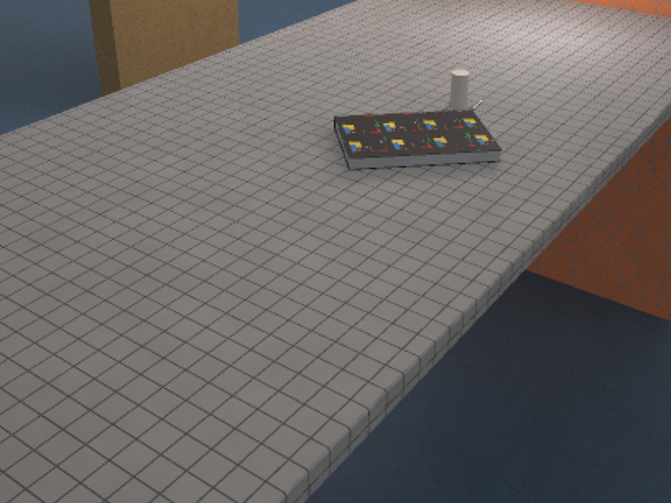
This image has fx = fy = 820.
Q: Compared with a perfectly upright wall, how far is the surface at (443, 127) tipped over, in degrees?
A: 90
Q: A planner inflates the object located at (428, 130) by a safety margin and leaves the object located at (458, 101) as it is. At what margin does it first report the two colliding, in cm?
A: 5
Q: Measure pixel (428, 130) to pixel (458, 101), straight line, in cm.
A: 13
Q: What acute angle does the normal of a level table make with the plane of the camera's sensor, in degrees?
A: 32
